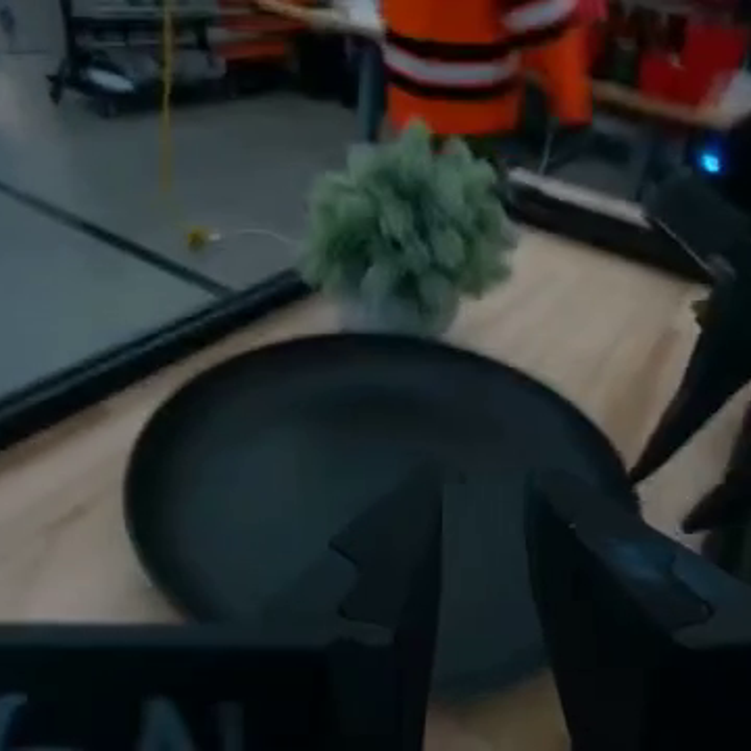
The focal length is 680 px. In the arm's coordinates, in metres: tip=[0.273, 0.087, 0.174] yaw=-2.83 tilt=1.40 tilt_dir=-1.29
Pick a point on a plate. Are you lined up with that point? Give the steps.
Plate: pixel (364, 480)
Where the gripper would land if lowered straight down: below the picture
Error right in the picture ≈ -0.021 m
Error up in the picture ≈ 0.203 m
Picture right, in the arm's axes = (cos(yaw), sin(yaw)) = (cos(-2.83), sin(-2.83)) = (-0.952, -0.307)
Picture up, in the arm's axes = (-sin(yaw), cos(yaw)) = (0.307, -0.952)
Move = error right × picture right + error up × picture up = -0.021 × (-0.952, -0.307) + 0.203 × (0.307, -0.952) = (0.082, -0.187) m
New position = tip + move = (0.273, 0.087) + (0.082, -0.187) = (0.355, -0.100) m
Length of the move = √(0.082² + (-0.187)²) = 0.204 m
Lined up (within 0.02 m)? 0.204 ≥ 0.02, so no
